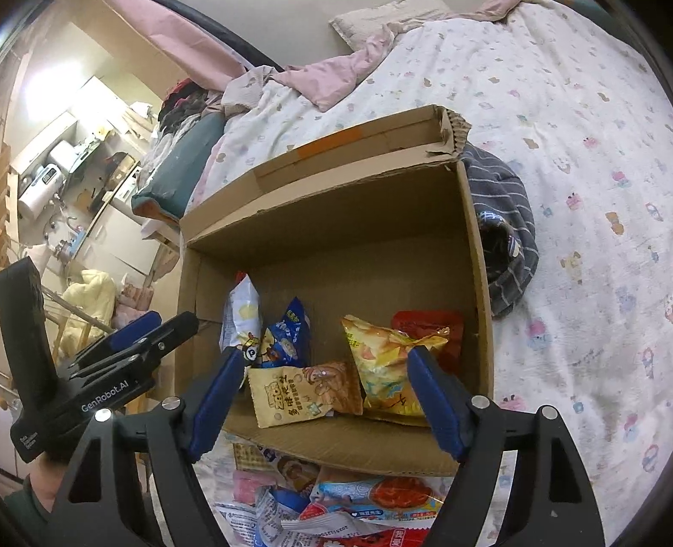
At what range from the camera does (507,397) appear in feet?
0.544

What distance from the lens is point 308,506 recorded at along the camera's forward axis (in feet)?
0.416

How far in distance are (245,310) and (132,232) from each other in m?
2.679

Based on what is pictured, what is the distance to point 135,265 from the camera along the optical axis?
6.553 ft

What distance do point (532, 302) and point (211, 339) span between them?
1.107 feet

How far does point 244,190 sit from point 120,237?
97.47 inches

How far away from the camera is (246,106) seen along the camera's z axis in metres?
0.629

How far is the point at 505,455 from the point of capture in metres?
0.136

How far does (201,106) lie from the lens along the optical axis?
0.686 metres

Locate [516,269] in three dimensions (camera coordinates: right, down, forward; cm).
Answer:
(13.8, -0.4, 16.7)

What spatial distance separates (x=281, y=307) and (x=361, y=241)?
0.403 ft

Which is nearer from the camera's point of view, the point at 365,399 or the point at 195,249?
the point at 365,399

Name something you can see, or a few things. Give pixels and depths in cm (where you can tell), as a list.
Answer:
- tan packet [303,391]: 22.3 cm
- yellow bag [385,360]: 16.6 cm
- striped grey garment [506,219]: 18.9 cm
- red packet [429,330]

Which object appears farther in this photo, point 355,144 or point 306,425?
point 355,144

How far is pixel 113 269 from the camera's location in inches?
68.92

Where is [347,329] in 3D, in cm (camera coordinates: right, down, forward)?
(0.9, 4.3, 20.1)

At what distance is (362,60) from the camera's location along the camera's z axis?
58.0cm
